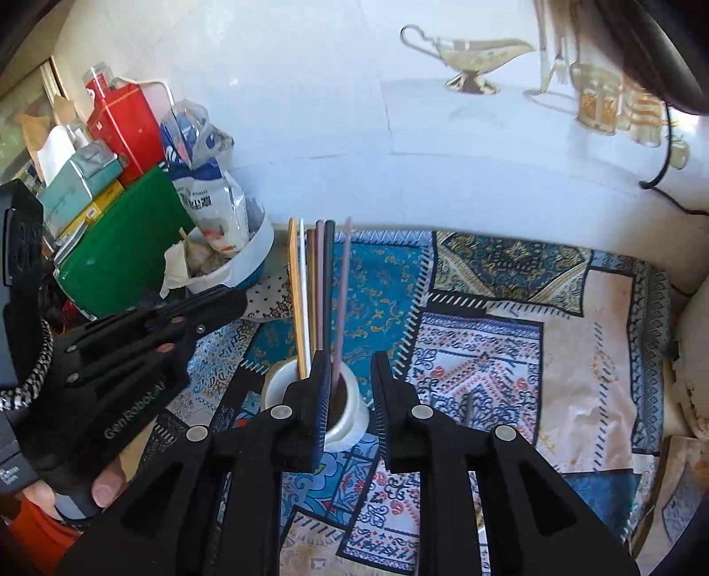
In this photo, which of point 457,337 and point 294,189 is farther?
point 294,189

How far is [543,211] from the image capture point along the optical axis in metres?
0.27

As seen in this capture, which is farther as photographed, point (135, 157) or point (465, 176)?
point (135, 157)

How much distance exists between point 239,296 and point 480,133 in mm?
285

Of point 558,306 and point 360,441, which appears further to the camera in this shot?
point 558,306

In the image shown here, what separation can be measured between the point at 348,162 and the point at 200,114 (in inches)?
8.64

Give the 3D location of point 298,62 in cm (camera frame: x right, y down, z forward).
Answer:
(-5.6, -26.9, 23.2)

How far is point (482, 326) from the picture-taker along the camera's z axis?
31.9cm

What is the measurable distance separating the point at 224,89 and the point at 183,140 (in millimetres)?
119

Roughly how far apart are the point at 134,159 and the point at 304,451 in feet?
1.80

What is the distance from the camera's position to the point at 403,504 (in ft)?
0.72

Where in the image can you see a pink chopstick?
(342, 293)

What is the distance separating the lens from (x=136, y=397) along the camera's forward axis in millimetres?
68

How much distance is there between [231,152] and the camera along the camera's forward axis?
0.991 feet

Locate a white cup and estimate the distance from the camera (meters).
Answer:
(344, 421), 0.206 meters

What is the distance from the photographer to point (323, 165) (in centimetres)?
35.2

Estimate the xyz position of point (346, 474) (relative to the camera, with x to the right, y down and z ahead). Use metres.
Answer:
(0.000, 0.199, 0.252)

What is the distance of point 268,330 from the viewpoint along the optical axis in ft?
1.32

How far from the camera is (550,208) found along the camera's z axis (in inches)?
10.25
